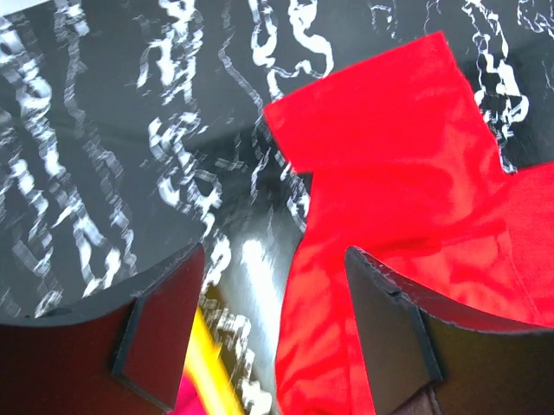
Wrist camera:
The actual distance between the spot at (209, 33) and the spot at (1, 115) is close to 8 inches.
The spot at (106, 14) and the spot at (423, 116) are 12 inches apart.
The camera sees the spot at (15, 249) at a depth of 13 inches.
A string stretched from the spot at (15, 249) to the spot at (299, 291) would measure 11 inches.
